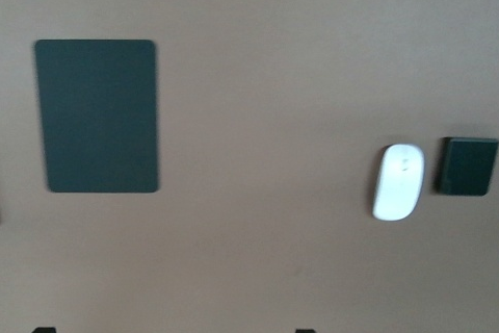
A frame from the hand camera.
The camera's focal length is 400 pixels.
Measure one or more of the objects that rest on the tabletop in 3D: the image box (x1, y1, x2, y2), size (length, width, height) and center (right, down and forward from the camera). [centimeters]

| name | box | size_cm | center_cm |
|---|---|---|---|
| white computer mouse | [373, 144, 424, 221] | [10.7, 6.1, 2.5] | [21.1, 2.3, 61.0] |

